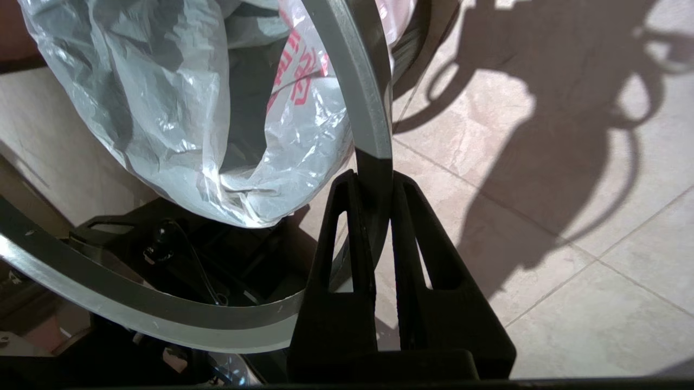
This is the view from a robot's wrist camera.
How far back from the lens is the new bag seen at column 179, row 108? 25.7 centimetres.
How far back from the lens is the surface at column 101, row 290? 19.5 centimetres.
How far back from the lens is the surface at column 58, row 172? 95.1 centimetres.
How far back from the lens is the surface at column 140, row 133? 26.3 centimetres.
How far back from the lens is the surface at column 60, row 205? 106.2 centimetres.
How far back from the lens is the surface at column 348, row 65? 10.3 centimetres.
